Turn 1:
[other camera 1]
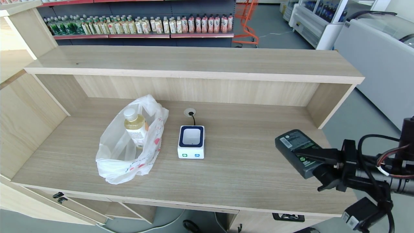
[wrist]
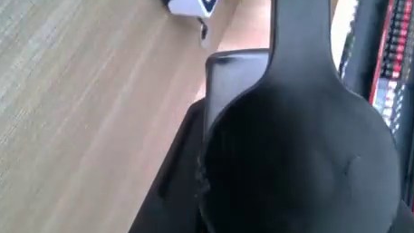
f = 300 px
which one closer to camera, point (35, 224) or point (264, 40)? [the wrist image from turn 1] Point (35, 224), it seems.
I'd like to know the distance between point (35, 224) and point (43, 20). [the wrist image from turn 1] approx 8.7 inches
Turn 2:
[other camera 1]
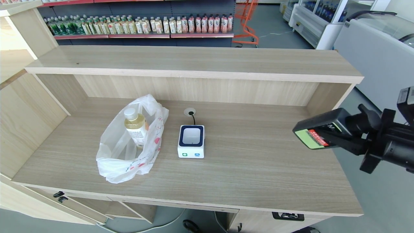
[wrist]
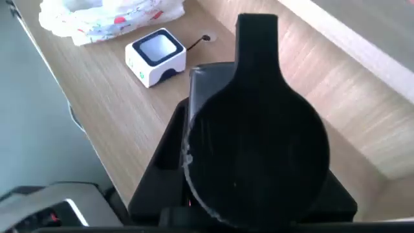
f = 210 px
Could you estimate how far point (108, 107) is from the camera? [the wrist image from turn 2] Around 17.8 inches.
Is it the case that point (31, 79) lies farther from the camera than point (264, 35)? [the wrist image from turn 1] No
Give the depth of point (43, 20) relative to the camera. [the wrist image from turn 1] Around 11.1 inches.
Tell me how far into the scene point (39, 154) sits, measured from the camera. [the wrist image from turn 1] It's 12.6 inches away.
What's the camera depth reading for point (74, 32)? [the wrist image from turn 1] The camera is 12.5 inches from point (74, 32).
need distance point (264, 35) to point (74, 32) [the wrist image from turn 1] About 19.0 inches, straight-line.
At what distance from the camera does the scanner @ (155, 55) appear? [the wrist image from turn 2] I'd estimate 18.7 inches.
